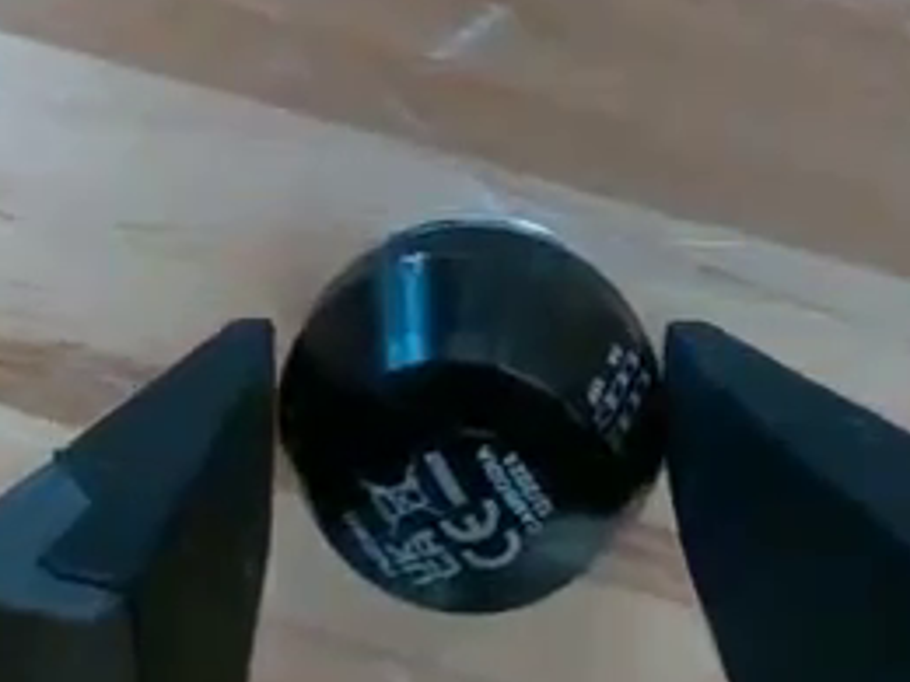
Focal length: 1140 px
Along the camera's viewing axis, the cap is 94 millimeters out.
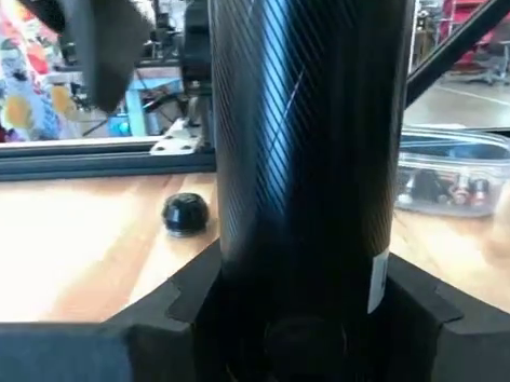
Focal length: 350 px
Along the camera's viewing axis, the small cap is 263 millimeters out.
